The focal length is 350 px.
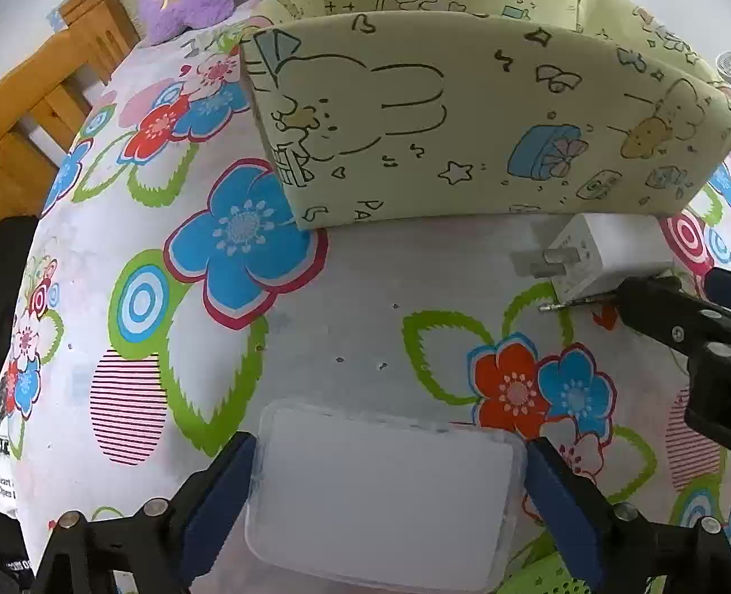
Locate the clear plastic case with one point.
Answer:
(386, 501)

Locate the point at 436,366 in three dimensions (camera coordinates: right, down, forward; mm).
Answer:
(27, 27, 128)

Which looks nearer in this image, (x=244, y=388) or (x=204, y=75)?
(x=244, y=388)

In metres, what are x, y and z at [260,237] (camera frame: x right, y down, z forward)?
(-0.049, -0.028, 0.155)

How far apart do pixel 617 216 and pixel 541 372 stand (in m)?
0.07

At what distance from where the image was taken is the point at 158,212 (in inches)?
6.67

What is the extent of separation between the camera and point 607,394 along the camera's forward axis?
118 mm

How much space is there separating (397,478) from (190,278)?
0.13m

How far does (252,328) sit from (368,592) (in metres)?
0.12

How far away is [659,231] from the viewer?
0.345ft

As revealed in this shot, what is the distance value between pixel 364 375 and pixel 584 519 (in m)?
0.09

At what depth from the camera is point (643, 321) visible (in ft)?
0.30

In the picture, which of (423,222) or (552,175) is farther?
(423,222)

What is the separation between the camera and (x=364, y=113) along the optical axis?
0.09 metres

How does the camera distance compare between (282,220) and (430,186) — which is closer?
(430,186)

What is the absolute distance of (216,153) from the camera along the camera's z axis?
0.18 m

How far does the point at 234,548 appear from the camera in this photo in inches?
4.19

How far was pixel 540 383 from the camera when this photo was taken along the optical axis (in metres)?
0.12
